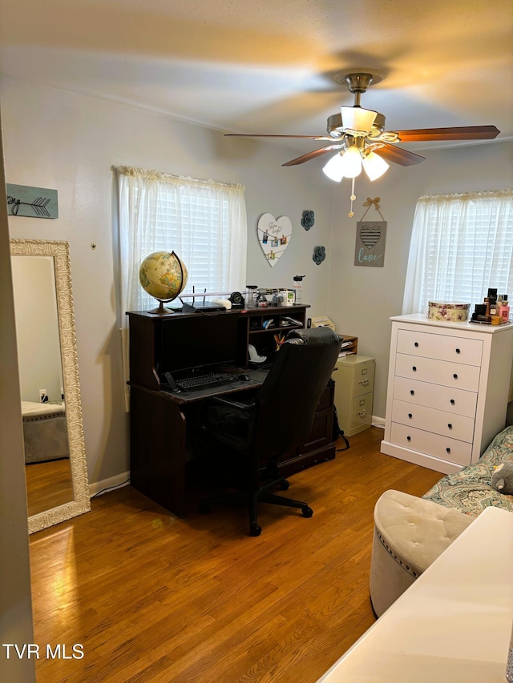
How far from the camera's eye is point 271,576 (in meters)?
2.41

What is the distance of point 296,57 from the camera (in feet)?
6.95

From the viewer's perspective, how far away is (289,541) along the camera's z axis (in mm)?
2705

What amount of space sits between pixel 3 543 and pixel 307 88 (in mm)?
2487

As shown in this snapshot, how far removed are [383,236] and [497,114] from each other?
1507 mm

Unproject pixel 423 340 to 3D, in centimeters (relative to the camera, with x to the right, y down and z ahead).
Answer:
(126, -1, 367)

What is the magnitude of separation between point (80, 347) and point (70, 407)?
365mm

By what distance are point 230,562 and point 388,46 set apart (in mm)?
2501

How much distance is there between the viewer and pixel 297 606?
2205mm

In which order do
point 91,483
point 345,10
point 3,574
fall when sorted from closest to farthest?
point 3,574, point 345,10, point 91,483

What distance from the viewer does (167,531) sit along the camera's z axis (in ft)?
9.05

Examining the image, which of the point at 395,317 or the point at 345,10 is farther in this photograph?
the point at 395,317

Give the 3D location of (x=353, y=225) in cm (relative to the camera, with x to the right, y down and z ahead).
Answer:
(91, -108, 452)

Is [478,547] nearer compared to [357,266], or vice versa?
[478,547]

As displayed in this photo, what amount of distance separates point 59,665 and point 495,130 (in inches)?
109

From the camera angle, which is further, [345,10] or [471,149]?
[471,149]

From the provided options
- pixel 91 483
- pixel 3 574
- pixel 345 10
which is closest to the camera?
pixel 3 574

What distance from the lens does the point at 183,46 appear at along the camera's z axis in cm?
204

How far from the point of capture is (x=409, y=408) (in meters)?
3.80

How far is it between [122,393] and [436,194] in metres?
2.90

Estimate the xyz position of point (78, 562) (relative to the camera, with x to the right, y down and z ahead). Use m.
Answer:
(-0.90, 1.12, 2.46)

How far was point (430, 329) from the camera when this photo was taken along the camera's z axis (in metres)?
3.62

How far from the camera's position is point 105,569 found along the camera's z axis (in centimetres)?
241
